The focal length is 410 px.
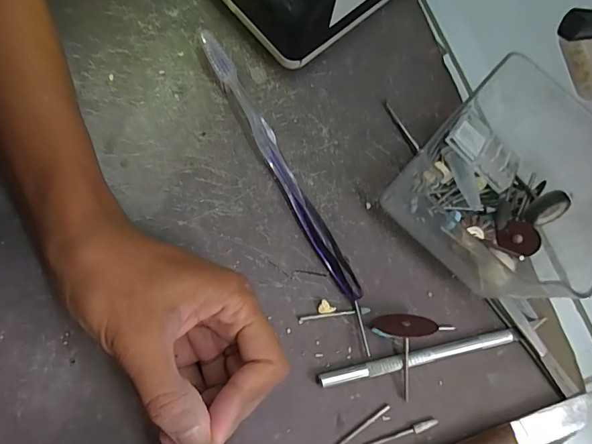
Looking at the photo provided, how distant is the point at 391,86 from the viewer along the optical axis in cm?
27.9

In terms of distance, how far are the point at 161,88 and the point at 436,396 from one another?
25.5 cm

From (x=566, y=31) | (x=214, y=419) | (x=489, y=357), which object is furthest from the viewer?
(x=489, y=357)

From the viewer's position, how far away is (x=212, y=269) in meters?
0.202

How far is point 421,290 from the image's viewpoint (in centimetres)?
25.8

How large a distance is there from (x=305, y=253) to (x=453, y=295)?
0.094m

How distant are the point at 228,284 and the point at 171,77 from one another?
5.90 inches

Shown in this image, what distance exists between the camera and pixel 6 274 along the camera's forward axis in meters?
0.231

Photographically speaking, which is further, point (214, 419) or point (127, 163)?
point (127, 163)

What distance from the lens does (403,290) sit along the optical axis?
0.842 feet

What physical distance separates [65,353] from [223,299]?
0.112 m

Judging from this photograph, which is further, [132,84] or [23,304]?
[132,84]

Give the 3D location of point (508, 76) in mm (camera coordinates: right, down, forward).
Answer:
(117, -81, 238)

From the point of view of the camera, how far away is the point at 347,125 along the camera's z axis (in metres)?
0.273

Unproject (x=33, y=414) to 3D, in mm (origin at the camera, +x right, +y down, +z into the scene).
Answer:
(-149, 109, 220)

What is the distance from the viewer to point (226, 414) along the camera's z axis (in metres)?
0.176

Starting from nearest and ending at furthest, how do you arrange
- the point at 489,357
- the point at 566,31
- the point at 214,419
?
the point at 214,419
the point at 566,31
the point at 489,357

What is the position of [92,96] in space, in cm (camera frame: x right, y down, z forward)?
(-13.2, -8.2, 25.6)

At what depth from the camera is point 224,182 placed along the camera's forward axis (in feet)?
0.840

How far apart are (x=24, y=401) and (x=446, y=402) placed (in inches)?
9.56

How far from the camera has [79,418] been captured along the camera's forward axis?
0.222 m

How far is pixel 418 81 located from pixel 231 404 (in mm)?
231

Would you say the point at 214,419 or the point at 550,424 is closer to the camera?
the point at 214,419
